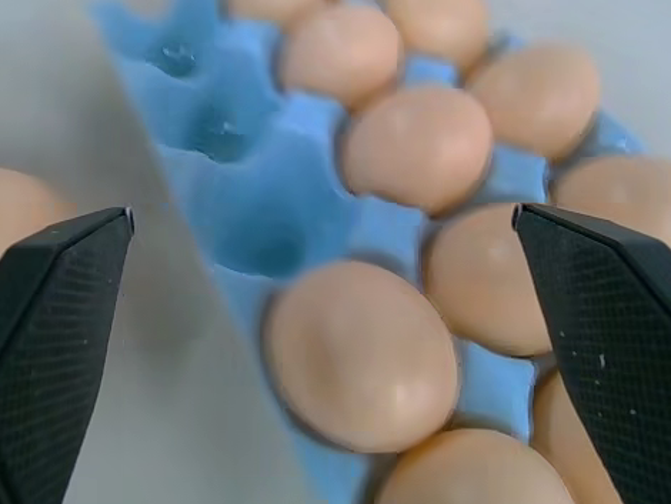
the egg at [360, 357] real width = 41 millimeters
